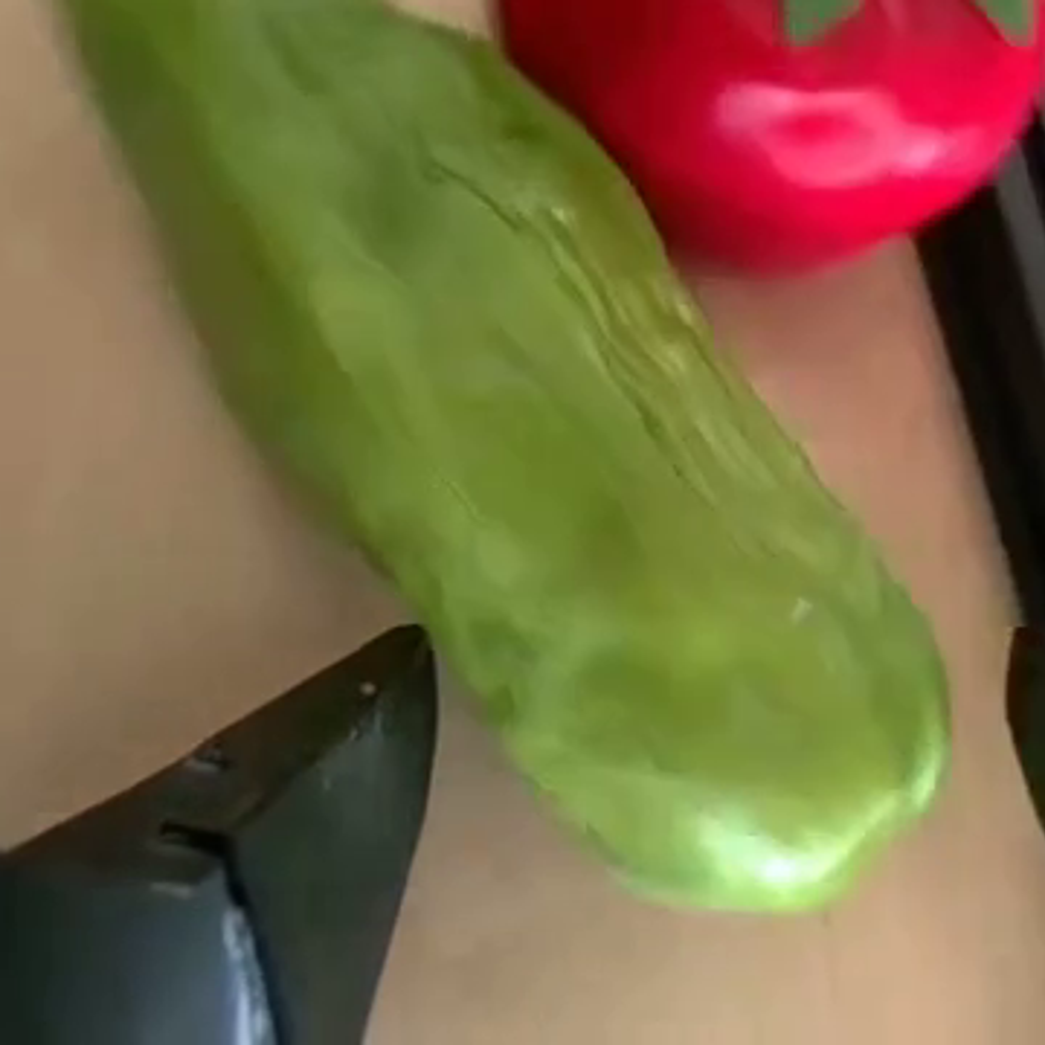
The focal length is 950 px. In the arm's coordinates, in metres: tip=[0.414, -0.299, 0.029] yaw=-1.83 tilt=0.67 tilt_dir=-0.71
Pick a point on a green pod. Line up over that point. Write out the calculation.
Green pod: pixel (550, 468)
Spot straight below the gripper: (721, 682)
Offset right in the picture ≈ -0.025 m
Offset up in the picture ≈ 0.018 m
Picture right, in the arm's axes = (cos(yaw), sin(yaw)) = (cos(-1.83), sin(-1.83)) = (-0.256, -0.967)
Picture up, in the arm's axes = (-sin(yaw), cos(yaw)) = (0.967, -0.256)
Move = offset right × picture right + offset up × picture up = -0.025 × (-0.256, -0.967) + 0.018 × (0.967, -0.256) = (0.024, 0.020) m
Target = tip + move = (0.414, -0.299) + (0.024, 0.020) = (0.438, -0.279) m
Distance to move = √(0.024² + 0.020²) = 0.031 m
Already lined up (within 0.02 m)? 0.031 ≥ 0.02, so no
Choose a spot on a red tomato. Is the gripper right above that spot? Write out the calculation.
Red tomato: pixel (793, 91)
Spot straight below the gripper: (721, 682)
Offset right in the picture ≈ -0.004 m
Offset up in the picture ≈ 0.057 m
Picture right, in the arm's axes = (cos(yaw), sin(yaw)) = (cos(-1.83), sin(-1.83)) = (-0.256, -0.967)
Picture up, in the arm's axes = (-sin(yaw), cos(yaw)) = (0.967, -0.256)
Move = offset right × picture right + offset up × picture up = -0.004 × (-0.256, -0.967) + 0.057 × (0.967, -0.256) = (0.056, -0.011) m
Target = tip + move = (0.414, -0.299) + (0.056, -0.011) = (0.470, -0.310) m
Distance to move = √(0.056² + (-0.011)²) = 0.057 m
Lined up (within 0.02 m)? 0.057 ≥ 0.02, so no
